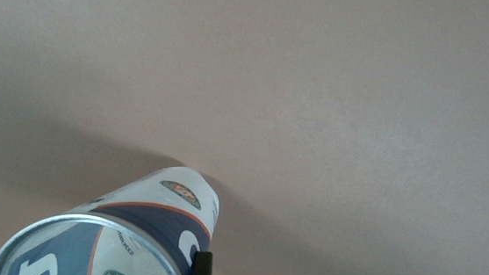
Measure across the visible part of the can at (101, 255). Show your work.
True span ≈ 7.9 cm
Endpoints: (2, 246), (191, 264)
Span in the image = √((191 - 2)² + (264 - 246)²) = 190 px
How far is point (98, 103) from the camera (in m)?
0.323
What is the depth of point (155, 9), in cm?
31.2
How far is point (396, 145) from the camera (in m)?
0.338
